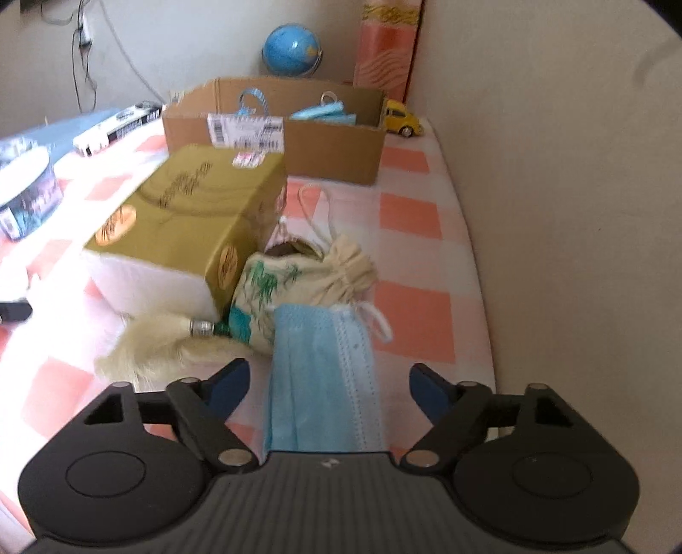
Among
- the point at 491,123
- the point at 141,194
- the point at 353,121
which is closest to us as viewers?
the point at 141,194

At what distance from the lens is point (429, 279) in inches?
8.94

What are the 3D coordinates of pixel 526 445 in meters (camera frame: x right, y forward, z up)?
(0.042, 0.054, -0.033)

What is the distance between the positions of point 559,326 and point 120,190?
1.315 feet

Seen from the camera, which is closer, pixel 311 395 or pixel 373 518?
pixel 373 518

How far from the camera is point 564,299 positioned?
13.1 centimetres

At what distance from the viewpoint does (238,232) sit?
0.166 metres

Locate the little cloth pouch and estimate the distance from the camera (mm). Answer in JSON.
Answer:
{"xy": [294, 286], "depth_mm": 177}

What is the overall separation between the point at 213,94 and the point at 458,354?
0.413 metres

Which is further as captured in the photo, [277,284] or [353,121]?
[353,121]

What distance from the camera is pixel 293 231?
247mm

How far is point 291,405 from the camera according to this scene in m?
0.119

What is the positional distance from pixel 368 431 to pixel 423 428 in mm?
55

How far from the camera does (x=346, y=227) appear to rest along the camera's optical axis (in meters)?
0.255

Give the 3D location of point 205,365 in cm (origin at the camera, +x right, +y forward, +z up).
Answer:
(-7.3, 17.1, -4.3)

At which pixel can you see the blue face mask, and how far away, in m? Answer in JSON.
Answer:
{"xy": [324, 375], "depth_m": 0.126}

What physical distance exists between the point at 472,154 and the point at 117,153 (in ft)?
1.482

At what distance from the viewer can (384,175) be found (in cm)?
31.5

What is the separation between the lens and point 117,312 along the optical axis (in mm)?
183
